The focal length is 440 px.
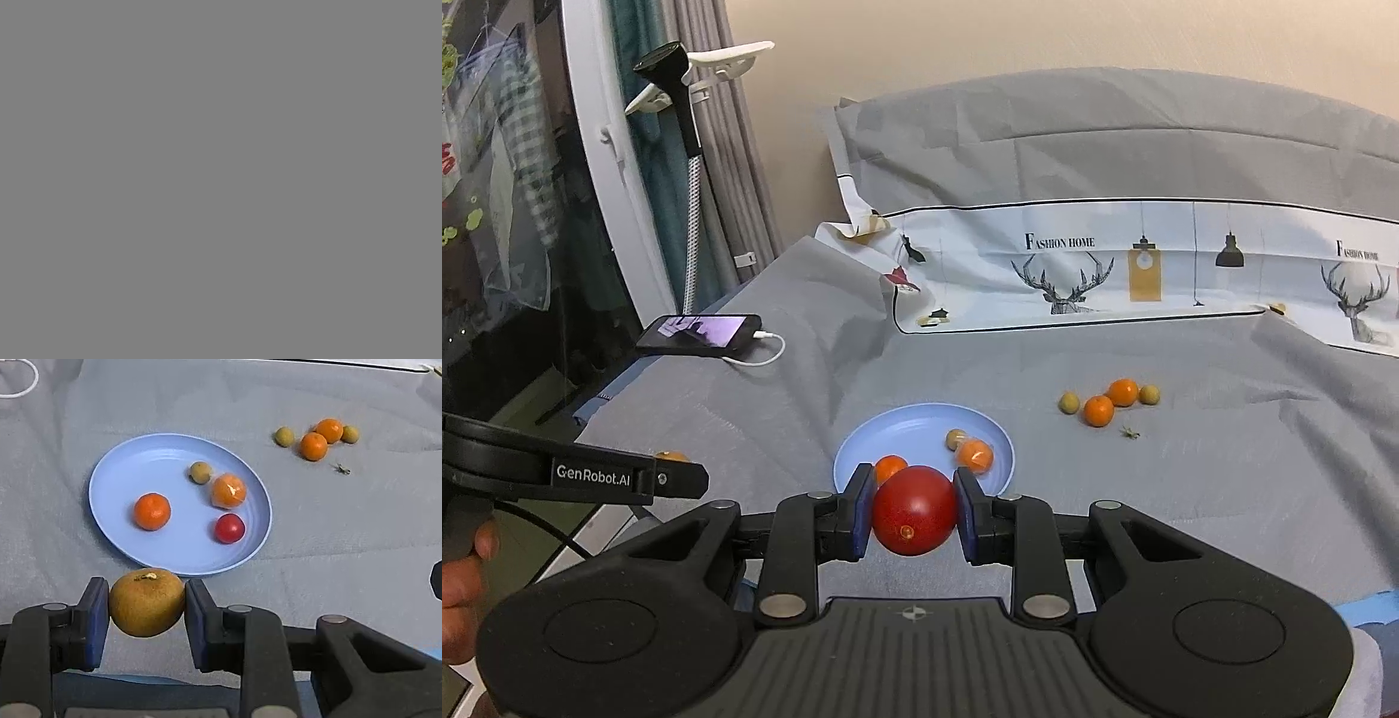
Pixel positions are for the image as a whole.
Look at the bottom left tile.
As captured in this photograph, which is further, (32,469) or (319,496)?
(319,496)

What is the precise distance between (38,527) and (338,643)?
1.007 ft

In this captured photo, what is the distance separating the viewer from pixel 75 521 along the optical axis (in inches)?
16.16

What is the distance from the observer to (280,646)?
9.0 cm

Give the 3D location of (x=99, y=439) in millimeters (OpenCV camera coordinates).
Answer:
(-145, -119, 503)

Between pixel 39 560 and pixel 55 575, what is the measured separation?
0.062 ft

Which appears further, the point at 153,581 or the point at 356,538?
the point at 356,538

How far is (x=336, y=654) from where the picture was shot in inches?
3.39

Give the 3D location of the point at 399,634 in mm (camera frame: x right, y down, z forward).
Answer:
(198, 108, 444)

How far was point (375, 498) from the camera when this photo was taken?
56.4 cm

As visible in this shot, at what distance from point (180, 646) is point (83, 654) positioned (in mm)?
296

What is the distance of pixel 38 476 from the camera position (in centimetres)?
37.5

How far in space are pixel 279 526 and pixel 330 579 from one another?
86 mm

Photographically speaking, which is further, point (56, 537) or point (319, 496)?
point (319, 496)

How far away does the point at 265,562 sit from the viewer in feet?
1.520

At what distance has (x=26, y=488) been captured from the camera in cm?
35.0

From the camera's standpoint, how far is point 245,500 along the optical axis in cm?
49.3

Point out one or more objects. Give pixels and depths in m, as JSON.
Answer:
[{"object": "blue plate", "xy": [115, 479], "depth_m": 0.465}, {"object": "brownish-green fruit", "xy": [147, 602], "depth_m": 0.129}]
